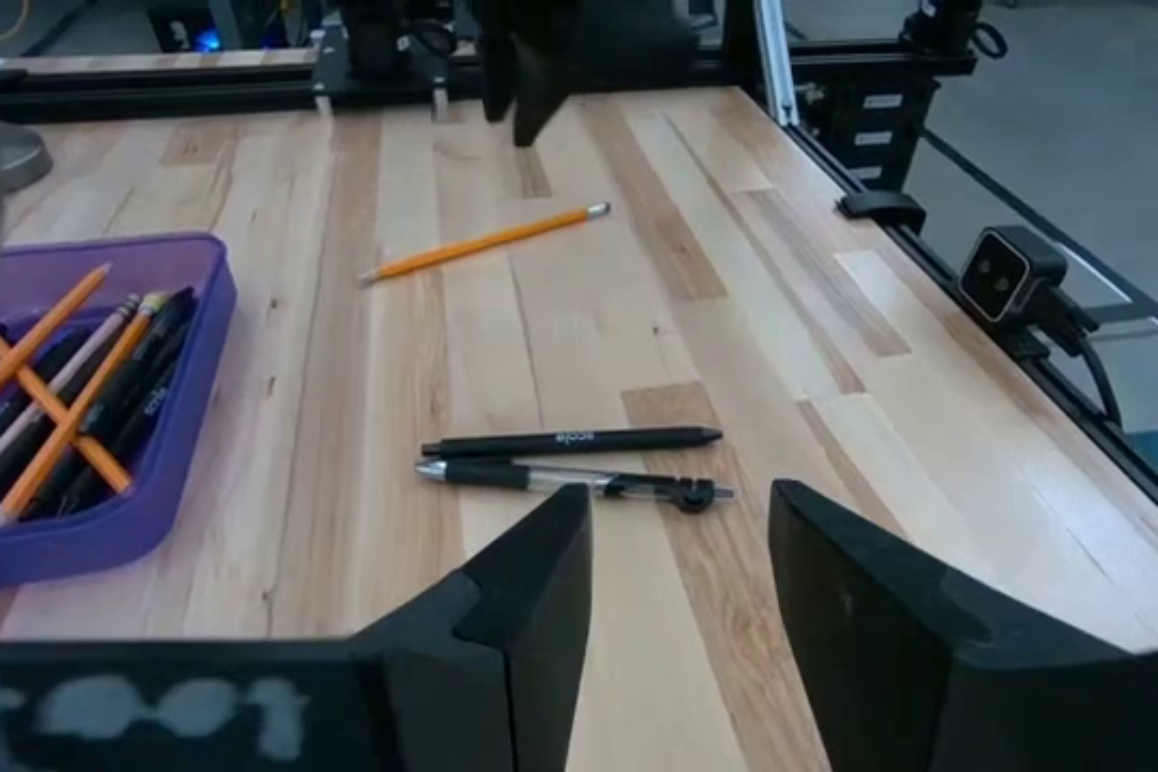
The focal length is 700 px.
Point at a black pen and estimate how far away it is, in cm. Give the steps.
Position in the image: (685, 492)
Edges: (418, 472), (732, 499)
Size in pixels = √((732 - 418)² + (499 - 472)²) = 315 px
True size ≈ 14.6 cm
Distance = focal length × true size / size in pixels = 700 × 14.6 / 315 = 32.4 cm
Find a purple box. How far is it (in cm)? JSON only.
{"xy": [88, 543], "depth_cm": 26.5}
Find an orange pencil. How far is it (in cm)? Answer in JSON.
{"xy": [580, 215], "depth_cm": 51.2}
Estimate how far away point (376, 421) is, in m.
0.351
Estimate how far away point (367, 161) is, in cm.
57.0
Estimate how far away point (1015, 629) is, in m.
0.062
